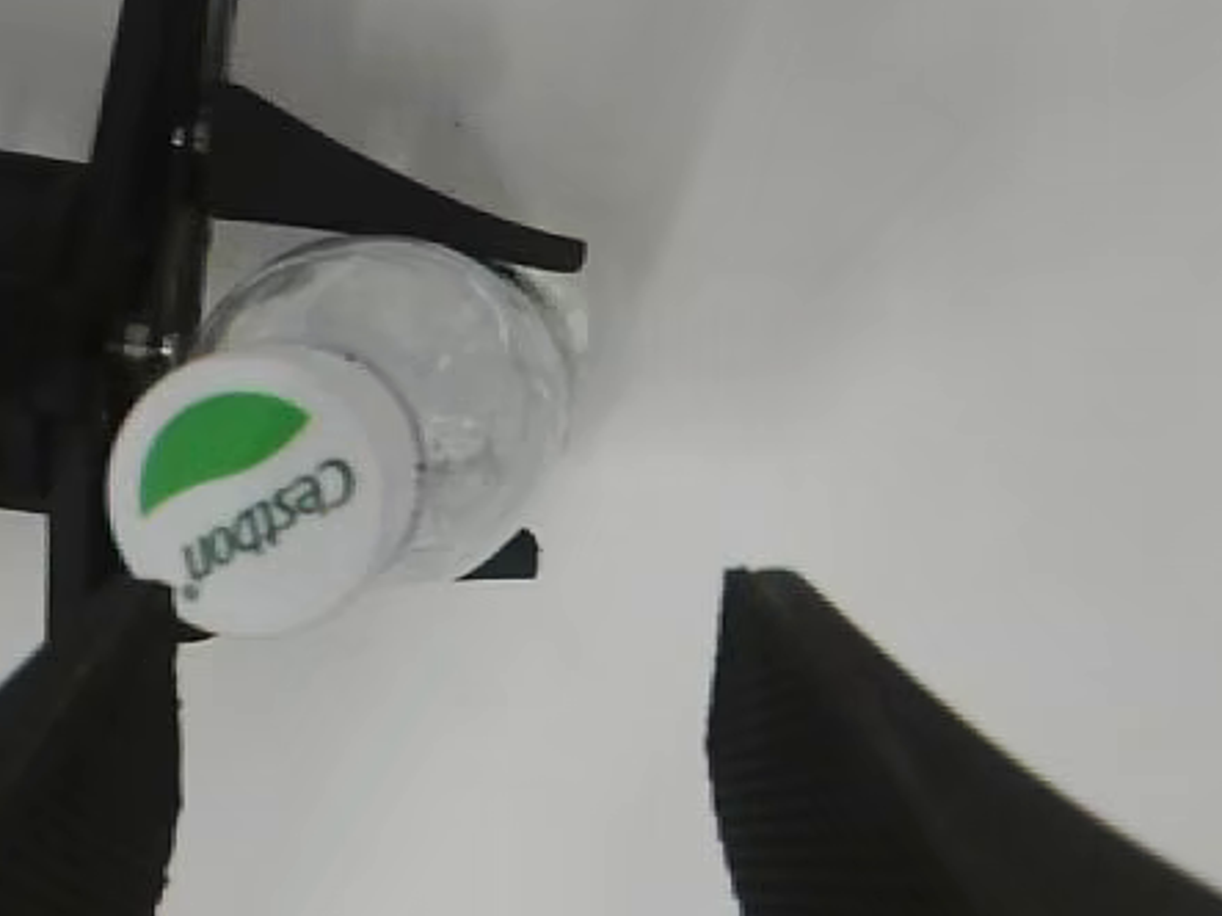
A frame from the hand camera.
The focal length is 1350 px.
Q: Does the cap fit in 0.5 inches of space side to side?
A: no
